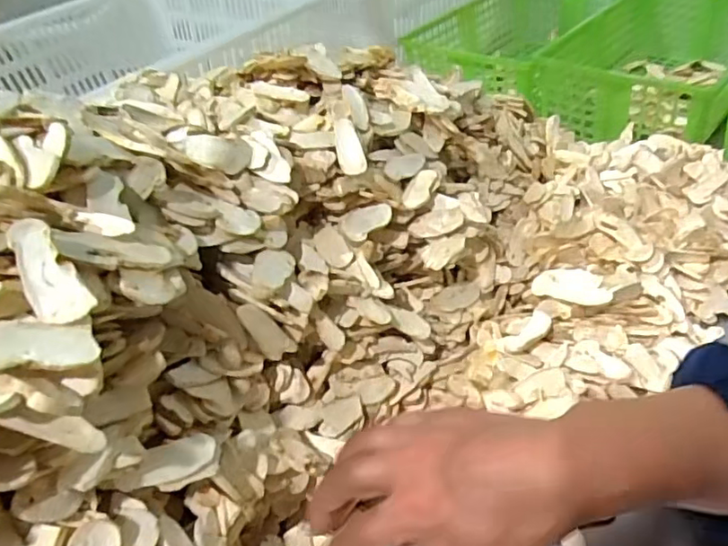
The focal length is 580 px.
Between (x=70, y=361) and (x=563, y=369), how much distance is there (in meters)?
0.34

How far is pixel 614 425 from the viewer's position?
0.29 m

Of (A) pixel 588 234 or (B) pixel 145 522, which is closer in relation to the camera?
(B) pixel 145 522

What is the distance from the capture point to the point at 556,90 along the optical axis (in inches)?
27.03

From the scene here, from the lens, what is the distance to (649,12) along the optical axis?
84.8 cm

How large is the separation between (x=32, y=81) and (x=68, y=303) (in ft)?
2.58

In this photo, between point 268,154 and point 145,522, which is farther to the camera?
point 268,154

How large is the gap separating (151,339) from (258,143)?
15.6 cm

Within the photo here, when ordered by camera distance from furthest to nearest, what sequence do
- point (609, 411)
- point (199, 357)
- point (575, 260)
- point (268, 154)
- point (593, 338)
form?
point (575, 260) → point (593, 338) → point (268, 154) → point (199, 357) → point (609, 411)

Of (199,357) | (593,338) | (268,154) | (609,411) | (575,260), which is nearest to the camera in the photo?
(609,411)

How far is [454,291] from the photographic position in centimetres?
47.5

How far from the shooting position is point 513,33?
1.00 meters

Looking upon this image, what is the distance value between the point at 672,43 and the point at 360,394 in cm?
78.7

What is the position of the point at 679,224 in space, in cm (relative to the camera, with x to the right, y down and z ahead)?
(28.6, -4.4, 50.6)

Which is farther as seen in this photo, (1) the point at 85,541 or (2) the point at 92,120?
(2) the point at 92,120

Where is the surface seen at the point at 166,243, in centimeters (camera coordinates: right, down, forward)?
(-10.6, -1.6, 32.2)

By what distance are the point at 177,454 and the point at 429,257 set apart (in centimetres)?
23.0

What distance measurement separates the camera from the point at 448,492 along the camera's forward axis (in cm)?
28.8

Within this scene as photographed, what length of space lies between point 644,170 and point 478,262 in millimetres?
211

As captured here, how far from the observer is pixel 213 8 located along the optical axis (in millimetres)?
900

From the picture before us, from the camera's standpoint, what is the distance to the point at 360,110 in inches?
17.82

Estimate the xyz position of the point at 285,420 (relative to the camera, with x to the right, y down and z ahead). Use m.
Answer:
(-0.052, 0.099, 0.393)

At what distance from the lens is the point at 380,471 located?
0.31 metres
